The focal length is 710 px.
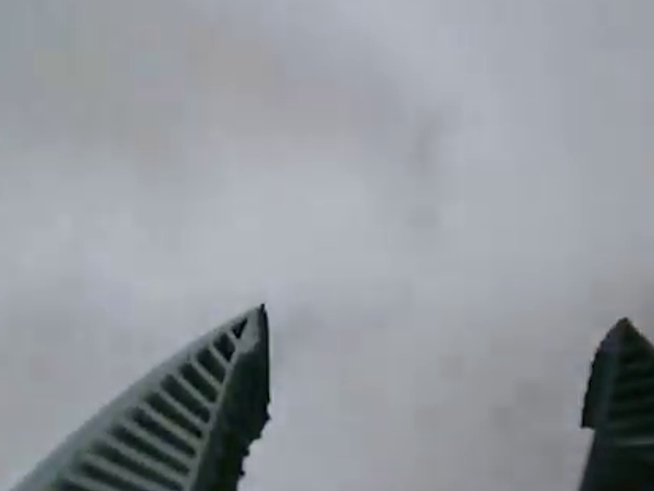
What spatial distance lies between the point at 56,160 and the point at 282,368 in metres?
0.069

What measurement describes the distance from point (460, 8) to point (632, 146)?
0.052 metres

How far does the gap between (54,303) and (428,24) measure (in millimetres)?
104

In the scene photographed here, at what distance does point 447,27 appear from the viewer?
15.7 centimetres

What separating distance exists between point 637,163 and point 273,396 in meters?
0.101

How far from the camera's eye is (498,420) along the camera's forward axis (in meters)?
0.177

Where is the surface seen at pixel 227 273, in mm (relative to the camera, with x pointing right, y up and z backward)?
(-23, -6, -163)

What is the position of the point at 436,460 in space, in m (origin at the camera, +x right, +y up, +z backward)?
(0.026, -0.052, -0.177)

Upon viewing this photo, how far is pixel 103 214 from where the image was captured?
158mm

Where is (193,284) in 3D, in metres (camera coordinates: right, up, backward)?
(-0.030, -0.009, -0.163)

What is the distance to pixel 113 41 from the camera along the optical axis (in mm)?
151

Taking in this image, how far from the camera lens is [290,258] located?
16.4 cm

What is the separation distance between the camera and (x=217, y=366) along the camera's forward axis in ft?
0.356

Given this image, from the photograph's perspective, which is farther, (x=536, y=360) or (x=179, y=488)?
(x=536, y=360)

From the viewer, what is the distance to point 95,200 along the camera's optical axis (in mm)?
157

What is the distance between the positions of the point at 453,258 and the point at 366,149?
33mm

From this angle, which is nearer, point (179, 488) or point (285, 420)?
point (179, 488)

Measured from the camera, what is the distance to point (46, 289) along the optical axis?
0.526 ft

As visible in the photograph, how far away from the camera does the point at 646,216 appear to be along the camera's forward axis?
17.0 centimetres

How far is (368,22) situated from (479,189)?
1.79 inches

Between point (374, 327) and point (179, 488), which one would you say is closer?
point (179, 488)
